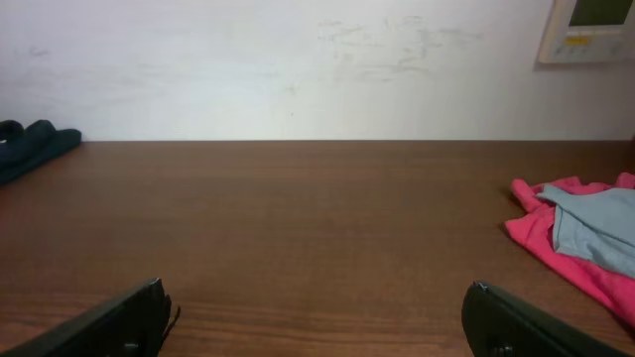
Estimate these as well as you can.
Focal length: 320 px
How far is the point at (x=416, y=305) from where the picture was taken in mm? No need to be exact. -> 291
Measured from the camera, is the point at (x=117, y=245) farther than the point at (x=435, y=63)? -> No.
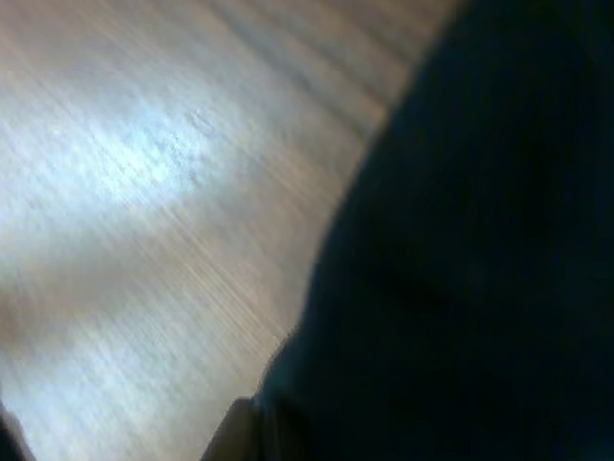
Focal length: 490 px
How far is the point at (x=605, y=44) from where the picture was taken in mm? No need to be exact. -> 101
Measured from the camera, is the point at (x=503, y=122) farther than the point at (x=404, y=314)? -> No.
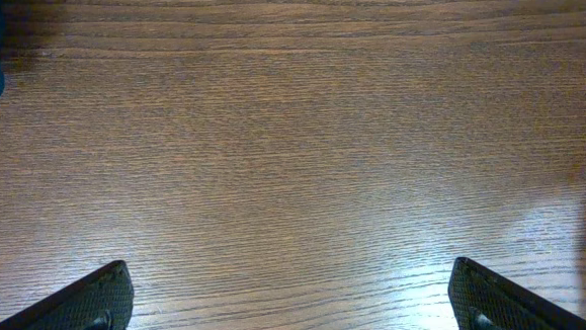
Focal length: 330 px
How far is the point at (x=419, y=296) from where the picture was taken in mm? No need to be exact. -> 205
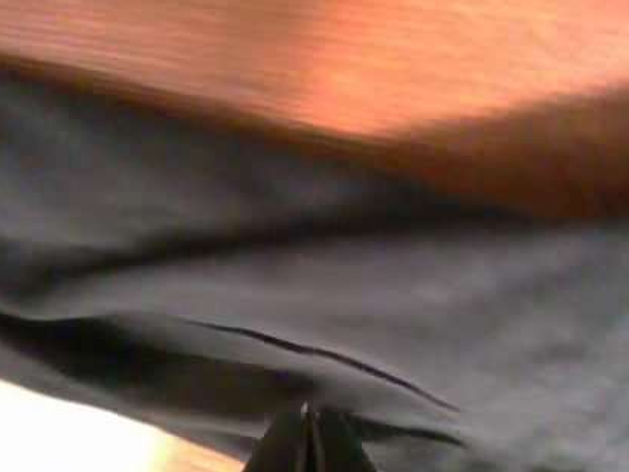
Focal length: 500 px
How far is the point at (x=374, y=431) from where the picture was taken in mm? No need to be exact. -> 166
